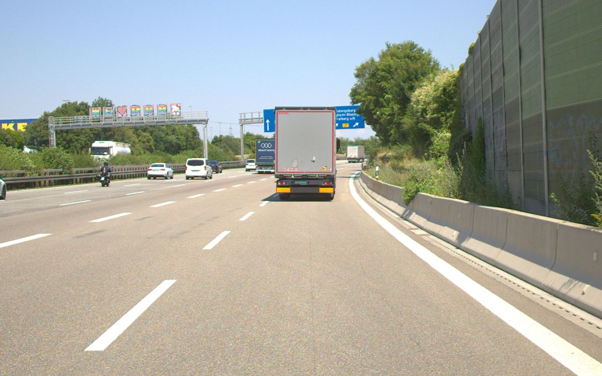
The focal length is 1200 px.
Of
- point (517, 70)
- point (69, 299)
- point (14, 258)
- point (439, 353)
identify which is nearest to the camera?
point (439, 353)

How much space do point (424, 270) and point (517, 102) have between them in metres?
10.7

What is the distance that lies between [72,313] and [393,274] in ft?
18.5

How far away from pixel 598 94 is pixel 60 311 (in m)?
8.58

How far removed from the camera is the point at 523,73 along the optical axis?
2514 centimetres

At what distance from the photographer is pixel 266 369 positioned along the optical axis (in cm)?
903

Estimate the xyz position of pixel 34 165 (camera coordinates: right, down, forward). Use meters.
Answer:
(-16.31, -1.40, 73.22)

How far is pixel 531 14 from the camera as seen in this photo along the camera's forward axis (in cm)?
2283

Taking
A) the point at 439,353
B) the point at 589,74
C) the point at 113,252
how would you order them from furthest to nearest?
1. the point at 113,252
2. the point at 589,74
3. the point at 439,353

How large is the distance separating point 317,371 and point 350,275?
25.4 ft

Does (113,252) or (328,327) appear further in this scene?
(113,252)

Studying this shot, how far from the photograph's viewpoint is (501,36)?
102 feet

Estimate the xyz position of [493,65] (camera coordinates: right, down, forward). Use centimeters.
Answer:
(565, -358, 3505)

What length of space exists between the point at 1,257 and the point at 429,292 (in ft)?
28.3

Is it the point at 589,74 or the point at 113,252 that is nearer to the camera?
the point at 589,74

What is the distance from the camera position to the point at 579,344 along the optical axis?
33.7 ft

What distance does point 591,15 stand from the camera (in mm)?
17384

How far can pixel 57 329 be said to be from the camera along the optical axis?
1116 centimetres

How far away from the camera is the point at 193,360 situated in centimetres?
937

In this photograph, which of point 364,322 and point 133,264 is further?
point 133,264

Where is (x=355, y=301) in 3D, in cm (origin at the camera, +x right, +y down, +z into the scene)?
(61, 127, 1344)

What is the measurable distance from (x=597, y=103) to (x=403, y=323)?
702cm

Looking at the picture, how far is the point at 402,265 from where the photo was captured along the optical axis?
18263 mm
